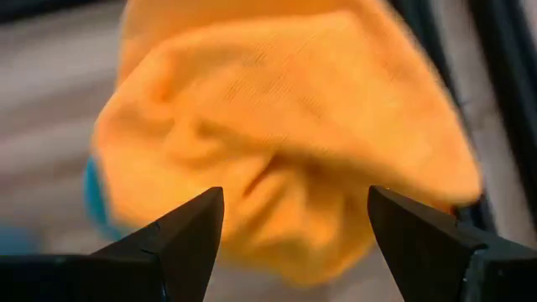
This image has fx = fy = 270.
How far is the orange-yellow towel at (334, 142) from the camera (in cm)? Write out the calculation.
Physical size ≈ 23.6 cm
Opposite edges: (93, 142), (466, 142)
Apparent size = 466 − 93 = 373 px
Depth = focal length × physical size / apparent size = 270 × 23.6 / 373 = 17.1 cm
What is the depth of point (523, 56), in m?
0.191
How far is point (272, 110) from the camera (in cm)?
16.6
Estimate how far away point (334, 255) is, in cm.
17.4
